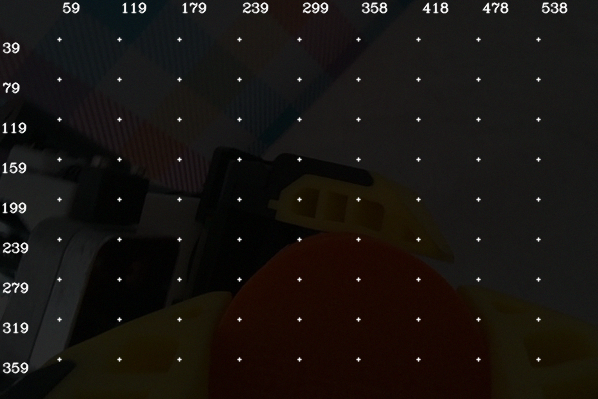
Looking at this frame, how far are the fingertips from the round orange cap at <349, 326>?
Looks like 2.5 cm.
